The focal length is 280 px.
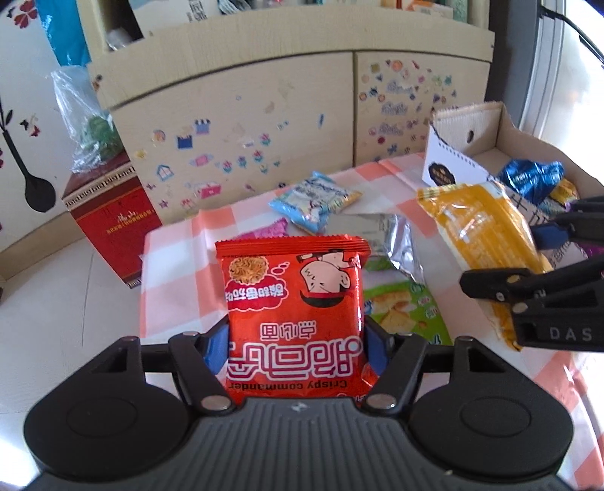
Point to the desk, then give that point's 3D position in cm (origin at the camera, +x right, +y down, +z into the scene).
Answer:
(177,272), at (-11.7, 1.9, 25.5)

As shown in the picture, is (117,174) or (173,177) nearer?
(173,177)

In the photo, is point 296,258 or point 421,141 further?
point 421,141

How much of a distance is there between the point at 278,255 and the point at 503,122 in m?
0.407

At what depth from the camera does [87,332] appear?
52.1 centimetres

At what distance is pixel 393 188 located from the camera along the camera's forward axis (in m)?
0.312

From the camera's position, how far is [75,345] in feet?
1.631

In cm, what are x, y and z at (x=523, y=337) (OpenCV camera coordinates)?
(9.1, 3.4, 8.3)

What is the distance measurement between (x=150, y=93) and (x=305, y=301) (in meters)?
0.242

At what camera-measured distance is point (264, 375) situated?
118 millimetres

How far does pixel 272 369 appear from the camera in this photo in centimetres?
12.0

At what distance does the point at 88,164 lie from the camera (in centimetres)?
40.7

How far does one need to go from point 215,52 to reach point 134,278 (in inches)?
21.30

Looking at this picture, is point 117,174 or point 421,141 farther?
point 117,174

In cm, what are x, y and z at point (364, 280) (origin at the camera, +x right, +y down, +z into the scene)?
(5.4, 2.2, 22.6)

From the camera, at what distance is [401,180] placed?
0.321 metres

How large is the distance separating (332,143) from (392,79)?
116 mm

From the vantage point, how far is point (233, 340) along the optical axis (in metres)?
0.124
